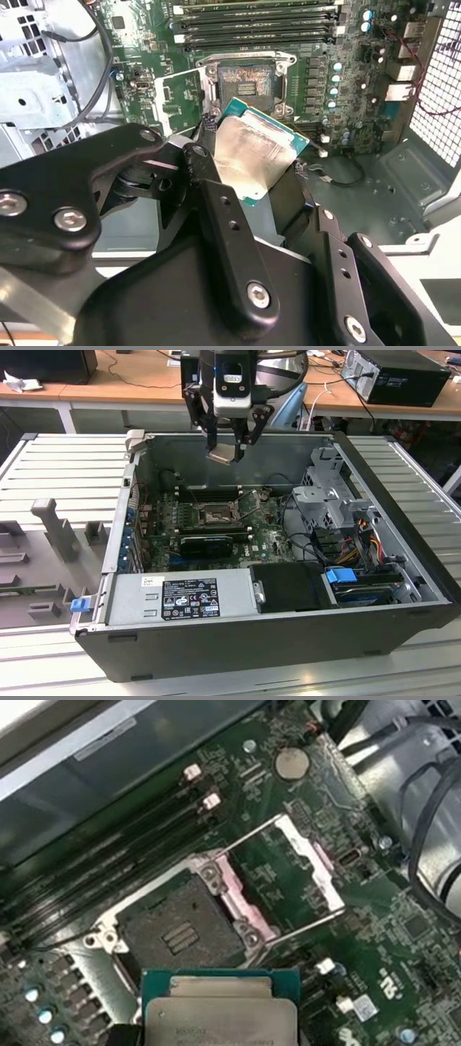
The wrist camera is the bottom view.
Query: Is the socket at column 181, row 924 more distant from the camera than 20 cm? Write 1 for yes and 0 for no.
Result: 1
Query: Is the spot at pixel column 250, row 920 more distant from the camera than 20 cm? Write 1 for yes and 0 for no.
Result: 1
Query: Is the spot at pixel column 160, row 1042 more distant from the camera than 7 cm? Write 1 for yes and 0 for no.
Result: 1
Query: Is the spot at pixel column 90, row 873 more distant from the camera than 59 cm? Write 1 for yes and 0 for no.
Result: 0
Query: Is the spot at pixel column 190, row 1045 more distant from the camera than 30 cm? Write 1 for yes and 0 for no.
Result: 0
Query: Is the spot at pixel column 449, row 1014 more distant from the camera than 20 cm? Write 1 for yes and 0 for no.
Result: 1
